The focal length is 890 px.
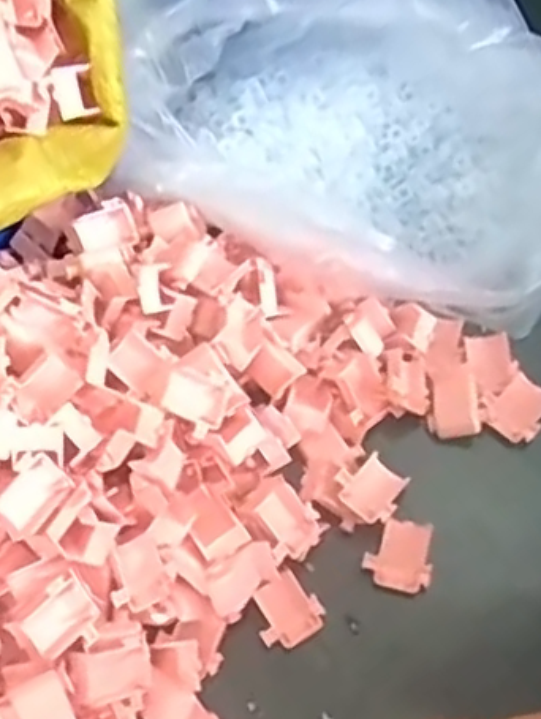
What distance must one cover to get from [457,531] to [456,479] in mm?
25

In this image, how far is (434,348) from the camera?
17.26 inches

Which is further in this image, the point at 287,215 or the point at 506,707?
the point at 287,215

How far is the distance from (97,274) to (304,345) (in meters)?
0.10

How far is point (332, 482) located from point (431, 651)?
0.08m

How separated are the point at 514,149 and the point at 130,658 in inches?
12.44

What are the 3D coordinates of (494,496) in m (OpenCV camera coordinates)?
(0.103, 0.064, 0.414)

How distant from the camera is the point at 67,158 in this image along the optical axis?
38.9 centimetres

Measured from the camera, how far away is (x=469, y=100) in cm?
48.6

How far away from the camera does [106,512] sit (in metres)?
0.36

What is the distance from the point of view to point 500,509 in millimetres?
411

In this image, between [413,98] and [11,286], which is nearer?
[11,286]

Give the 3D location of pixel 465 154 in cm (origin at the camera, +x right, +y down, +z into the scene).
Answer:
(10.2, -10.7, 48.4)

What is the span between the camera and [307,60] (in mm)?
505

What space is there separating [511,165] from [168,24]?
0.19 meters

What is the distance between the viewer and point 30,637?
1.118 ft

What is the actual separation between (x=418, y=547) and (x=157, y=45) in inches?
10.72

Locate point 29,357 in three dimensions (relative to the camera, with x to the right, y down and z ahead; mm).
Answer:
(-101, -1, 370)

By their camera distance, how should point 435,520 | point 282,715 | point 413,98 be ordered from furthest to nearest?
point 413,98
point 435,520
point 282,715

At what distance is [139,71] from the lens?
455mm

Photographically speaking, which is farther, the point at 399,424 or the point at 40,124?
the point at 399,424

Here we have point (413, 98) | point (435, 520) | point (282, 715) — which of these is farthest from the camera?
point (413, 98)

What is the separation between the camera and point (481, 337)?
441 millimetres
